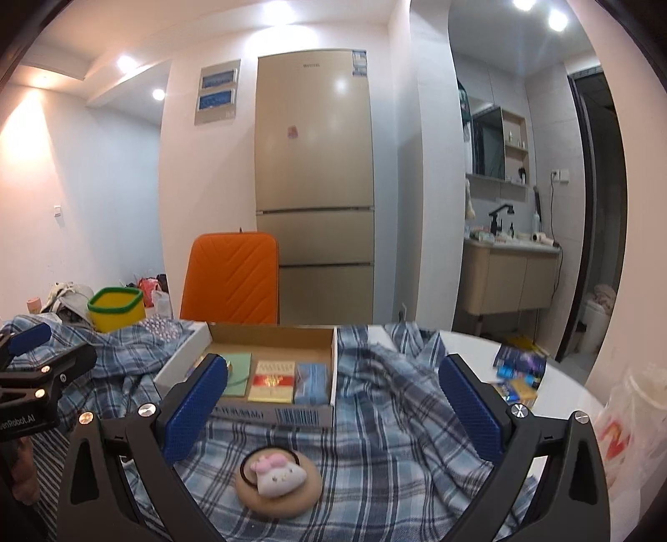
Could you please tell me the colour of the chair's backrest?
Orange
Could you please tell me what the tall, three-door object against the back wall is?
It is a refrigerator.
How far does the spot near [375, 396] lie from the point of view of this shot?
31.6cm
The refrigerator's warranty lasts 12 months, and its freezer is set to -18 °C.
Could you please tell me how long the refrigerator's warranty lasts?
12 months
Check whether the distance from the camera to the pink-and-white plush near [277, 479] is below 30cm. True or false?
true
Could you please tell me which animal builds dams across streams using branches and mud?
Beavers build dams across streams using branches and mud.
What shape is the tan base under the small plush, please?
Round
